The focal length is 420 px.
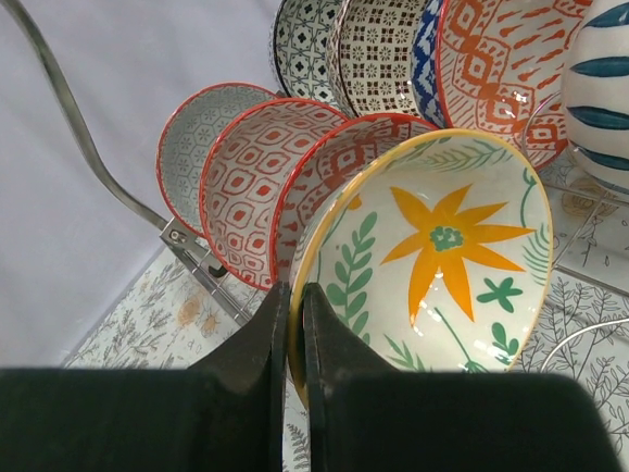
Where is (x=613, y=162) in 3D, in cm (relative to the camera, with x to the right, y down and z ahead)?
(12.0, -2.9, 17.0)

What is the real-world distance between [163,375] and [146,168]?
0.483m

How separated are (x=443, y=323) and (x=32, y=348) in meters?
0.484

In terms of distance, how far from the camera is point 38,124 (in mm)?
401

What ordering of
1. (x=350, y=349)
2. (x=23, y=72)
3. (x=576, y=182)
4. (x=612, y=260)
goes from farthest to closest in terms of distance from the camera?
(x=23, y=72) → (x=576, y=182) → (x=612, y=260) → (x=350, y=349)

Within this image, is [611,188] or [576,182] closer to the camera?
[611,188]

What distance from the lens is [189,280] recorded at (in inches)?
16.85

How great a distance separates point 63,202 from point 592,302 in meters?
0.471

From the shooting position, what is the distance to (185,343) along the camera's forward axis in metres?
0.380

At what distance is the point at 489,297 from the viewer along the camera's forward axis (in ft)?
0.614

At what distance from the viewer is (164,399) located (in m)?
0.033

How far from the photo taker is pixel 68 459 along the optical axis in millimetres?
30

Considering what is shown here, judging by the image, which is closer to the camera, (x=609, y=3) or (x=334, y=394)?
(x=334, y=394)

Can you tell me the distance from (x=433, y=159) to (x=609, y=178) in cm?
8.0

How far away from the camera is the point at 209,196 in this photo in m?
0.283

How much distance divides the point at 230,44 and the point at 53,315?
0.371 metres

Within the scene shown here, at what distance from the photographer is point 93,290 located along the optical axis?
1.606 ft

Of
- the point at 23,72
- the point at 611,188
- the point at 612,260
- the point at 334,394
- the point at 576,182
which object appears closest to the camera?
the point at 334,394

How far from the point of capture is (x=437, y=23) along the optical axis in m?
0.244

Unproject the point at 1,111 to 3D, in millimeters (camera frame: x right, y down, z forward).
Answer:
(-289, -115, 381)

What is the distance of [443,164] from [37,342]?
0.504 metres

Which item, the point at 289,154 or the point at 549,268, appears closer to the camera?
the point at 549,268

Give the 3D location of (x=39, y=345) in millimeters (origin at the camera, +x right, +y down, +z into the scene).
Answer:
(-318, 126, 476)
